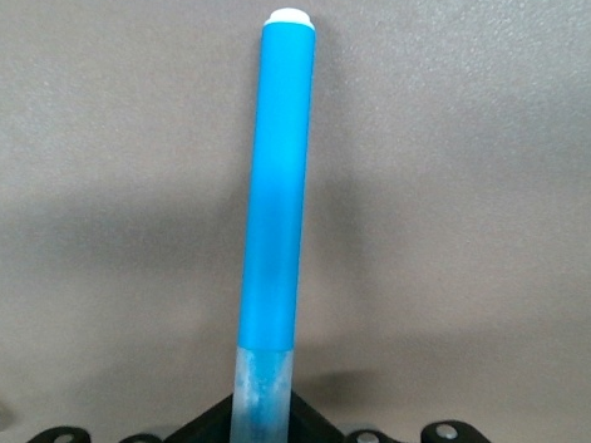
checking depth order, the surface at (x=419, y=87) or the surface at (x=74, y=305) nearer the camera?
surface at (x=419, y=87)
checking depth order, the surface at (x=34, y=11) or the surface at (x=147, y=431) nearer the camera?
surface at (x=34, y=11)
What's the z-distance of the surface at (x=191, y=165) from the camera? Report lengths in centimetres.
16.3
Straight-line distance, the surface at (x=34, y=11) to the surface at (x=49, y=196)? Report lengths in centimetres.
6.1
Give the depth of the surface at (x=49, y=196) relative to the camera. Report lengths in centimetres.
17.0
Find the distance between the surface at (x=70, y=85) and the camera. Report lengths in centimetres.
16.2
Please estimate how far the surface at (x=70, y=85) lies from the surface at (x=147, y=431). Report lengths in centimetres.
12.9
